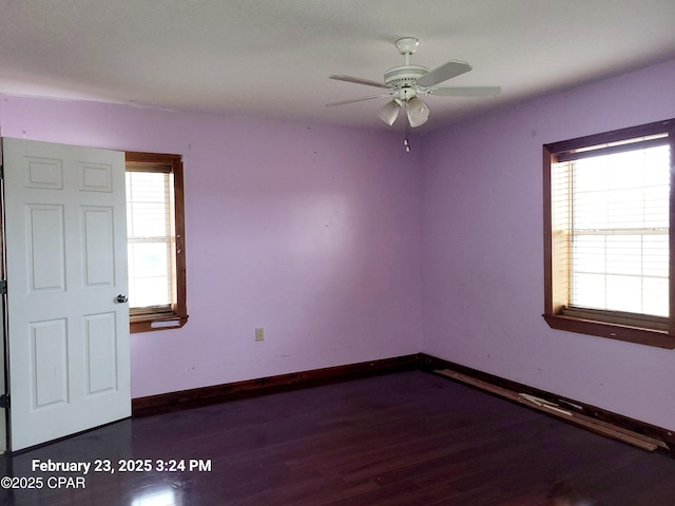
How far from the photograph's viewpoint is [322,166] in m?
4.79

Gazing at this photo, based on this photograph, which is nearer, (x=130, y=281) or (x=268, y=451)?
(x=268, y=451)

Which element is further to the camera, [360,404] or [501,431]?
[360,404]

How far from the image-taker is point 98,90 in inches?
138

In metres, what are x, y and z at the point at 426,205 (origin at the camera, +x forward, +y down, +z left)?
(5.24, -0.50, -0.93)

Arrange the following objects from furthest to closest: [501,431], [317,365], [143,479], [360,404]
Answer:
1. [317,365]
2. [360,404]
3. [501,431]
4. [143,479]

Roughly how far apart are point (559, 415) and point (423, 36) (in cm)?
279

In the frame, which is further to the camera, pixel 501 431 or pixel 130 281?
pixel 130 281

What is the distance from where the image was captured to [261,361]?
4.51 m

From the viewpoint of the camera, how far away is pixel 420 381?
462cm

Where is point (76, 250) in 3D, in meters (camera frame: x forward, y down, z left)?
(3.49, -0.02, 1.82)

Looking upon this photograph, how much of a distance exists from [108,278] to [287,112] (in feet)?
6.41

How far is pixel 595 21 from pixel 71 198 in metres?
3.36

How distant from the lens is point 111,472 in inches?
113

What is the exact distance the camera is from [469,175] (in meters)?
4.66

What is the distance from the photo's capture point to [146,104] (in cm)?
393

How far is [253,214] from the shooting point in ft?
14.6

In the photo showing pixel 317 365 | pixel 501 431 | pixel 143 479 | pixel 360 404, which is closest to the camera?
pixel 143 479

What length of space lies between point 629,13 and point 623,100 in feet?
3.60

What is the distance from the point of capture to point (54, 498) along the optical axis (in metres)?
2.62

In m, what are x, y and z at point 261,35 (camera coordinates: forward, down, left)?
(2.60, -1.13, 0.40)

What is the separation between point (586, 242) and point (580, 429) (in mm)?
1336

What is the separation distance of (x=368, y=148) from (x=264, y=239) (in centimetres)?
144
